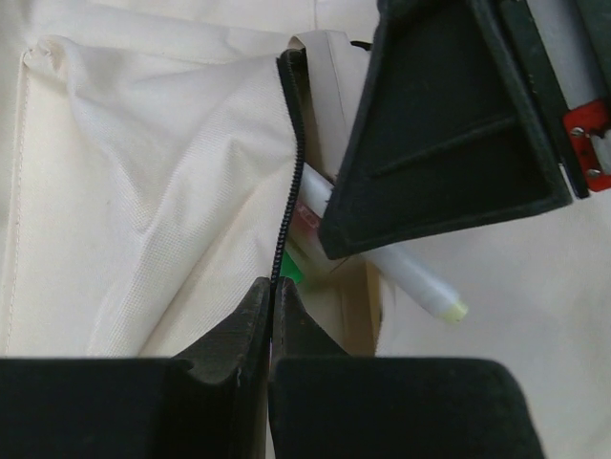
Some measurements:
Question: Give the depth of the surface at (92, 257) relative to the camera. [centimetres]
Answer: 20 centimetres

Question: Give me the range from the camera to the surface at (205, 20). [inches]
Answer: 10 inches

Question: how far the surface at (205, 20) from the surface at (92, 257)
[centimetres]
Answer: 16 centimetres

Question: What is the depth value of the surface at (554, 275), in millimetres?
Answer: 246 millimetres

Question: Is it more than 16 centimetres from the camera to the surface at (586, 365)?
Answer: yes

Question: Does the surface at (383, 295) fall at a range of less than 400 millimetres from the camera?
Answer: yes

